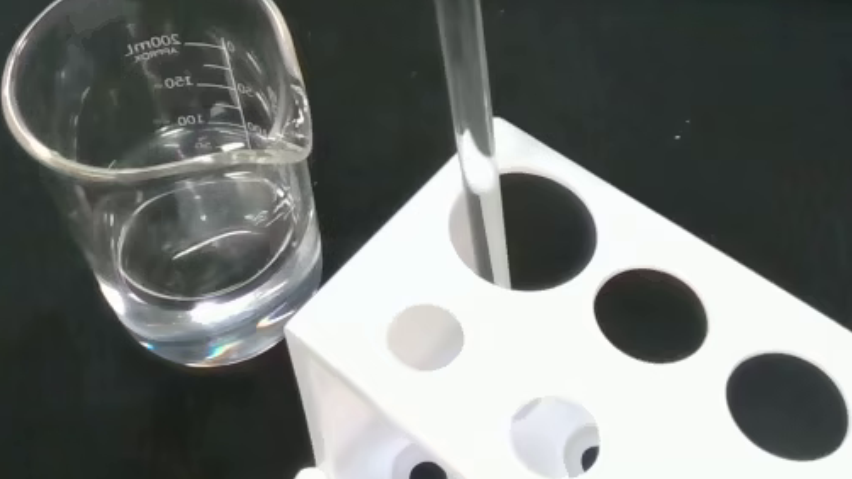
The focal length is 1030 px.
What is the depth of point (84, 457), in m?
0.29
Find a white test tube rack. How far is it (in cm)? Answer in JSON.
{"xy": [457, 377], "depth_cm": 19.8}
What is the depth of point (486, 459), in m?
0.19
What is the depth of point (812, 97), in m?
0.34
